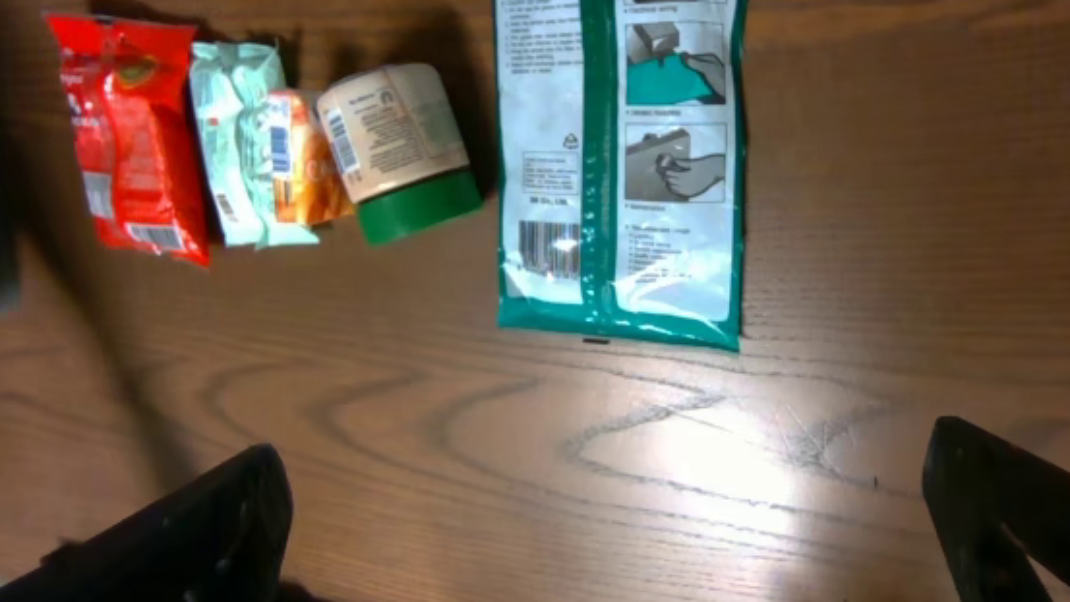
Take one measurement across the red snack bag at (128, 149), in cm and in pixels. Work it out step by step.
Actual size ≈ 15.0 cm
Edges: (120, 19), (134, 245)
Size in pixels = √((134 - 120)² + (245 - 19)²) = 226 px
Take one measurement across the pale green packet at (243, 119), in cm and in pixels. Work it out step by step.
Actual size ≈ 12.7 cm
Edges: (228, 44), (270, 245)
Size in pixels = √((270 - 228)² + (245 - 44)²) = 205 px
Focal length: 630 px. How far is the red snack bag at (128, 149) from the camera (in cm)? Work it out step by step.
Distance = focal length · actual size / size in pixels = 630 · 15.0 / 226 = 41.8 cm
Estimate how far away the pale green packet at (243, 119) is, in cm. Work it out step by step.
Distance = focal length · actual size / size in pixels = 630 · 12.7 / 205 = 39.0 cm
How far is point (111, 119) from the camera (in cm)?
41.2
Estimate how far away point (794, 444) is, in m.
0.34
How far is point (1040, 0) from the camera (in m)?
0.26
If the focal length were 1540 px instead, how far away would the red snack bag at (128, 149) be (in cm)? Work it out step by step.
Distance = focal length · actual size / size in pixels = 1540 · 15.0 / 226 = 102.2 cm
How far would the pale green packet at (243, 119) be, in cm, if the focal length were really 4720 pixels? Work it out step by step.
Distance = focal length · actual size / size in pixels = 4720 · 12.7 / 205 = 292.4 cm
